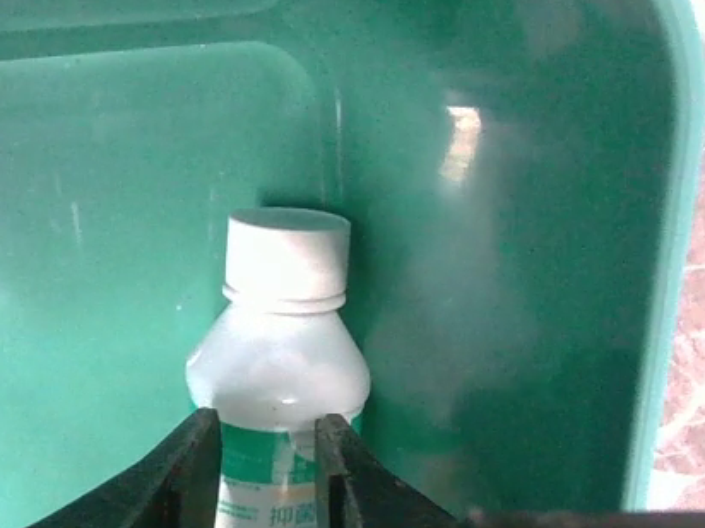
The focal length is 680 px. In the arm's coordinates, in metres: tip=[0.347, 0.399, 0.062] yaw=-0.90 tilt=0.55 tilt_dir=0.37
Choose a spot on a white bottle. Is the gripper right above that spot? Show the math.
White bottle: pixel (278, 363)
Spot straight below the gripper: (279, 415)
Gap right in the picture ≈ 0.001 m
Gap up in the picture ≈ 0.011 m
Picture right, in the arm's axes = (cos(yaw), sin(yaw)) = (cos(-0.90), sin(-0.90)) = (0.622, -0.783)
Picture up, in the arm's axes = (-sin(yaw), cos(yaw)) = (0.783, 0.622)
Move = gap right × picture right + gap up × picture up = 0.001 × (0.622, -0.783) + 0.011 × (0.783, 0.622) = (0.009, 0.006) m
New position = tip + move = (0.347, 0.399) + (0.009, 0.006) = (0.356, 0.405) m
Length of the move = √(0.009² + 0.006²) = 0.011 m
Lined up (within 0.02 m)? 0.011 < 0.02, so yes
